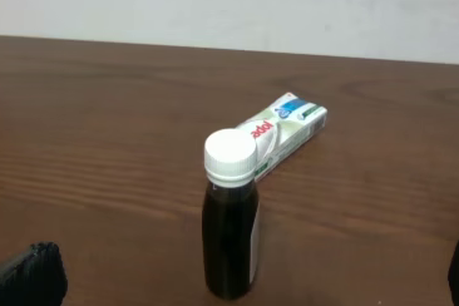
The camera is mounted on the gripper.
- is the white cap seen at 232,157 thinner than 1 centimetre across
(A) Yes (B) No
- B
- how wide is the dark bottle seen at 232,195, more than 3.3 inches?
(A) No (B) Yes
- A
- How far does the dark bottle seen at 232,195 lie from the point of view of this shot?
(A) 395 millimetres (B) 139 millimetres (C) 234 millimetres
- C
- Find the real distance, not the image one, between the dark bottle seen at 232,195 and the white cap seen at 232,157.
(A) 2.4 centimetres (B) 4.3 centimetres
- A
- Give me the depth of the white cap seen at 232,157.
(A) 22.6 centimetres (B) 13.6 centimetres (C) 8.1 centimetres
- A
